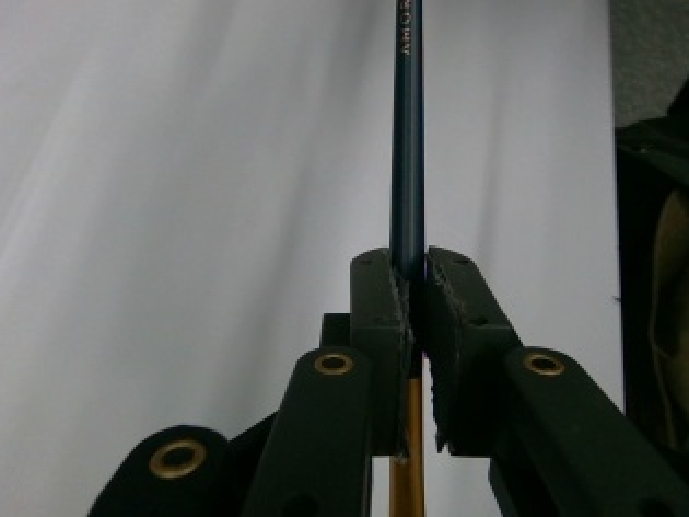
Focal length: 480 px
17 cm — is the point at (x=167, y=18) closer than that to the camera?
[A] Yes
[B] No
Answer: B
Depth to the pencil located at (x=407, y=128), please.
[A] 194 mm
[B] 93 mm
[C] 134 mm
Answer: B
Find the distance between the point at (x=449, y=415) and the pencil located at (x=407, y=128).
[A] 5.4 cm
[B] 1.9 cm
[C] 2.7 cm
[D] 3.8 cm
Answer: A
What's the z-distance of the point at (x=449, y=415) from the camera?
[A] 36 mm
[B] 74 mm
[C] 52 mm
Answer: B
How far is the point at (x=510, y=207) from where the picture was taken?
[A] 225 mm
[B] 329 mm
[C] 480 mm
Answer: A
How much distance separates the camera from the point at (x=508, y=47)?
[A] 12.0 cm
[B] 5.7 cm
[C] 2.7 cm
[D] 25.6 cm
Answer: D
